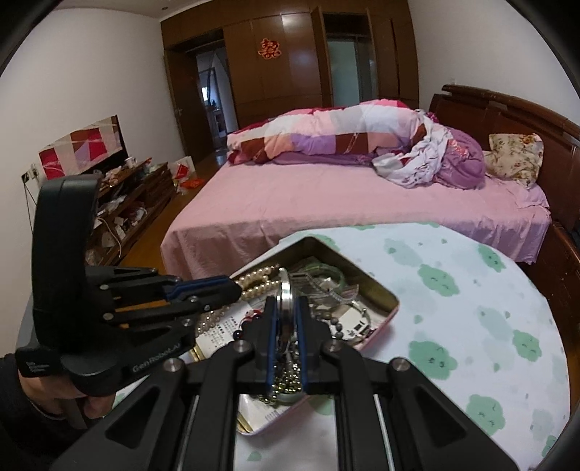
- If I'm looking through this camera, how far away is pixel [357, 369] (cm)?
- 6.5 centimeters
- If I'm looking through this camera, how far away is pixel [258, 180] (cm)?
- 95.7 centimeters
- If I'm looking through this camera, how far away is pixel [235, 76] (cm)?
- 226.9 centimeters
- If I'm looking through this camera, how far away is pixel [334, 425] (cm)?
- 14.9 centimeters
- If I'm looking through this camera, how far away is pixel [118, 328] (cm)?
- 9.4 centimeters
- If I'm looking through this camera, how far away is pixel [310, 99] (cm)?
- 243.9 centimeters
